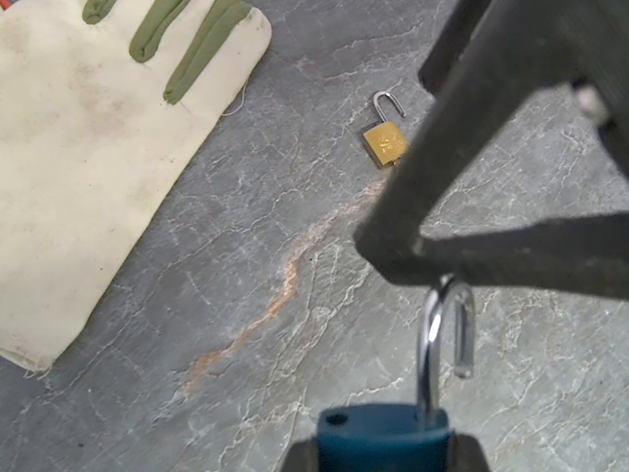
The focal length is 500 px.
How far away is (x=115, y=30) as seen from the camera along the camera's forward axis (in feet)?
1.065

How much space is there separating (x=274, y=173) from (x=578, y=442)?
0.761 feet

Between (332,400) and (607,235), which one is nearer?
(607,235)

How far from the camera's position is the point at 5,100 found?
11.63 inches

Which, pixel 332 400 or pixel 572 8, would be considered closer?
pixel 572 8

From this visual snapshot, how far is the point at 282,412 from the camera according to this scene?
0.911 ft

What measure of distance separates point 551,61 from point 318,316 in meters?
0.238

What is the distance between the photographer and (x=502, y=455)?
0.278 meters

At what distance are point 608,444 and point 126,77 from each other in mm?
354

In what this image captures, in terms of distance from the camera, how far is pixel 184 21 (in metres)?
0.333

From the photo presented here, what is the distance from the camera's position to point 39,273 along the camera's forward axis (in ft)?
0.934

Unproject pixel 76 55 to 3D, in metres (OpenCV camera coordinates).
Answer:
(-0.143, -0.105, 0.318)

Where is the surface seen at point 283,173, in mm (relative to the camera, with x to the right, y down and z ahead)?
(-18, -38, 320)

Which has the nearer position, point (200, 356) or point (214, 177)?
point (200, 356)

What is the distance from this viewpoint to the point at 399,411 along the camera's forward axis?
9.9 centimetres

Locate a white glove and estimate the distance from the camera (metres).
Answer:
(35, 147), 0.303 metres

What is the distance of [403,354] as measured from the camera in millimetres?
290
